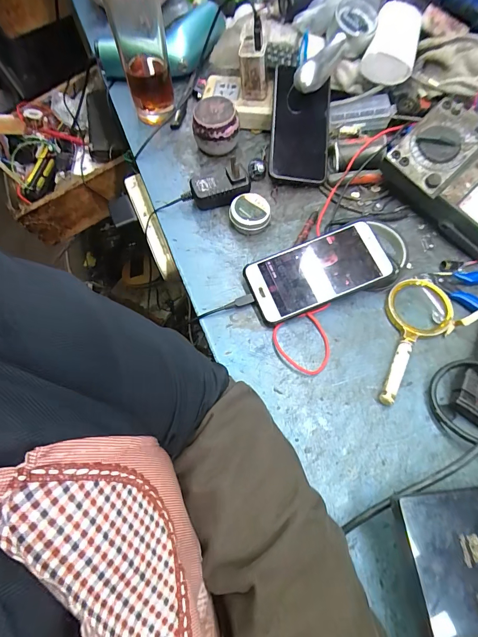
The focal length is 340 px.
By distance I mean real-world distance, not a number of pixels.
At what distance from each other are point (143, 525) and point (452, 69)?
0.677 m

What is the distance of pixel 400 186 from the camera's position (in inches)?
17.54

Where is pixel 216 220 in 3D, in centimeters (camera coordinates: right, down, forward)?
(-2.9, -12.6, 44.1)

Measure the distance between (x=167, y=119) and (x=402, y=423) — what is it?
497mm

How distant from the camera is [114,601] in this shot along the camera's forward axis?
0.167 m

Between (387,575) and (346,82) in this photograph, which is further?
(346,82)

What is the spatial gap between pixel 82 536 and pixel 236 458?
12.0 cm

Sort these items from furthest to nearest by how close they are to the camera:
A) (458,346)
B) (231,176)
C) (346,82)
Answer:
(346,82) → (231,176) → (458,346)

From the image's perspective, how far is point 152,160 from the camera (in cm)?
47.7

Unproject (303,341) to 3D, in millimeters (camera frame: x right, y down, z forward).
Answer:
(70, 25, 373)

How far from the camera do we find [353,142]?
46.9 centimetres

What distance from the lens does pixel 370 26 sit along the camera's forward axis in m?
0.446

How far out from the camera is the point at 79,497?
0.164 meters

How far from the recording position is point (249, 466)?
258mm

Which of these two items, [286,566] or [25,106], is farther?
[25,106]

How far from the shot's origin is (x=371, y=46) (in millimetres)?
453

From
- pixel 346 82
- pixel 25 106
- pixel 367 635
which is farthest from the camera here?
pixel 25 106

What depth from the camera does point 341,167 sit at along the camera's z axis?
1.488ft

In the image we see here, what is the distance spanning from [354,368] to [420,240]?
0.196 m

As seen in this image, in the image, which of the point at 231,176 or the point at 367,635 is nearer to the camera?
the point at 367,635

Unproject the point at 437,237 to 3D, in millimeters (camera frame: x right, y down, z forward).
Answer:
(250, -102, 431)

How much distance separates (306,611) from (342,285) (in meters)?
0.284

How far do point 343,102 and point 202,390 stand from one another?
0.458 m
